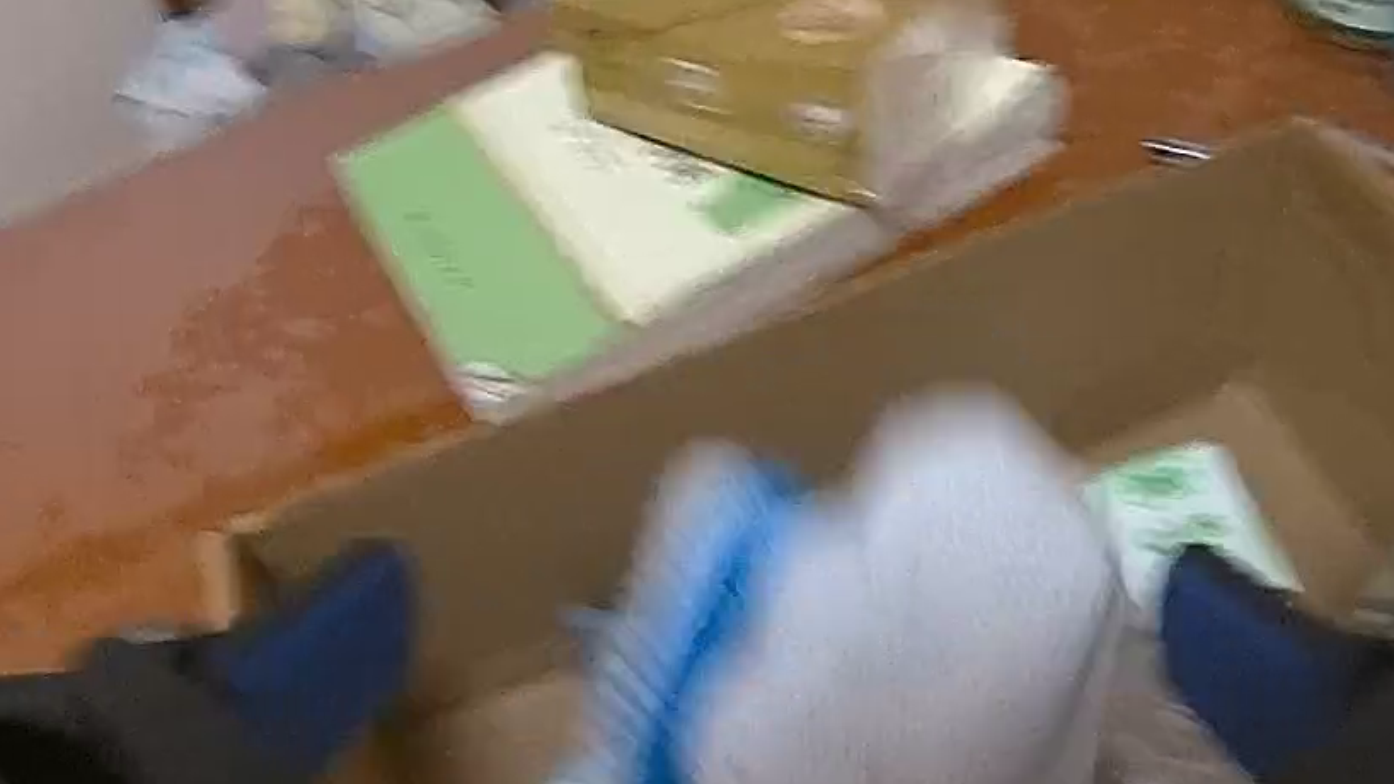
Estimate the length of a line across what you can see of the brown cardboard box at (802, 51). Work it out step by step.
True size ≈ 14.7 cm
Edge pixels: (551, 15), (955, 73)
Apparent size = sqrt((955 - 551)^2 + (73 - 15)^2) = 408 px
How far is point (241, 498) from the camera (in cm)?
39.9
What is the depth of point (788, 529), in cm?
12.4
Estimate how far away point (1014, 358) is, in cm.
32.4
